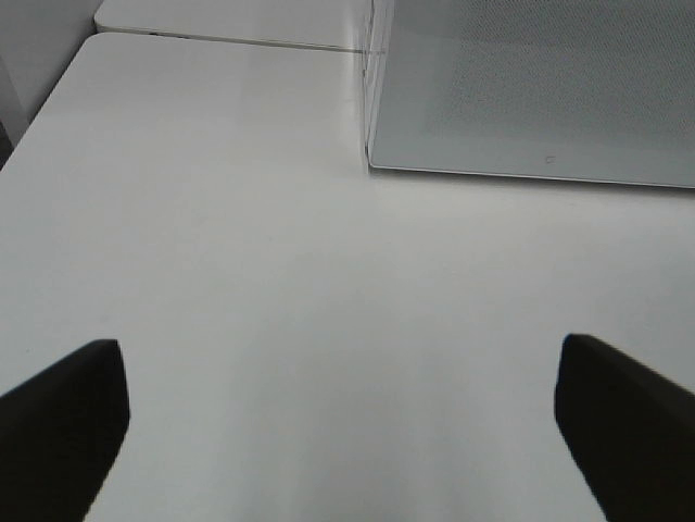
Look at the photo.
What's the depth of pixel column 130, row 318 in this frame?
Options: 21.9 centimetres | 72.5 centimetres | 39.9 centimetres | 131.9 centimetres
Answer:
39.9 centimetres
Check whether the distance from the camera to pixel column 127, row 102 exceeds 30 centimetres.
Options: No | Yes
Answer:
Yes
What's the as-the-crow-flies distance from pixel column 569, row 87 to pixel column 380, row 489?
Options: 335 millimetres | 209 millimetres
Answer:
335 millimetres
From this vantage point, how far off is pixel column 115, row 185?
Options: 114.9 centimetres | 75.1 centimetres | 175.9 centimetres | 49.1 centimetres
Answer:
49.1 centimetres
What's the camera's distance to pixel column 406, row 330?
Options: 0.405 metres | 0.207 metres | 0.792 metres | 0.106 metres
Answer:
0.405 metres
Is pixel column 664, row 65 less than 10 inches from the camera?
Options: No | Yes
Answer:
No
